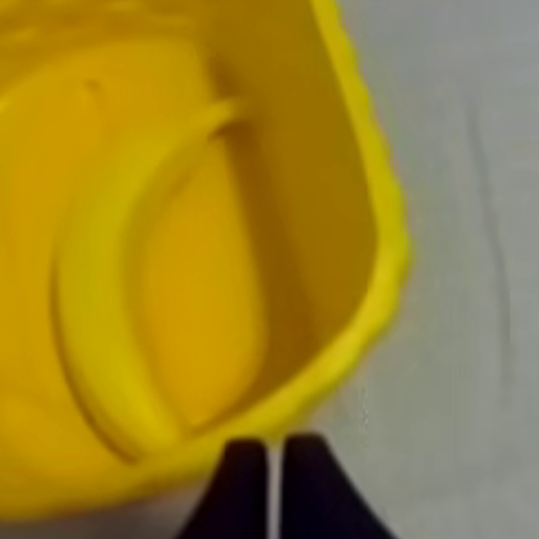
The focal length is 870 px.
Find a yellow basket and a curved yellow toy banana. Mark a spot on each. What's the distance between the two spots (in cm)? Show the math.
Yellow basket: at (96, 226), depth ≈ 35.2 cm
Curved yellow toy banana: at (139, 183), depth ≈ 35.5 cm
Offset in the image plane ≈ 2.5 cm
Depth offset = 35.5 − 35.2 = 0.3 cm
Distance = √(offset in the image plane² + depth offset²) = √(2.5² + 0.3²) = 2.5 cm
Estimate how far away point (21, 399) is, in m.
0.337
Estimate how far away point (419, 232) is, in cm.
34.9
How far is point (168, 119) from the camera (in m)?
0.363
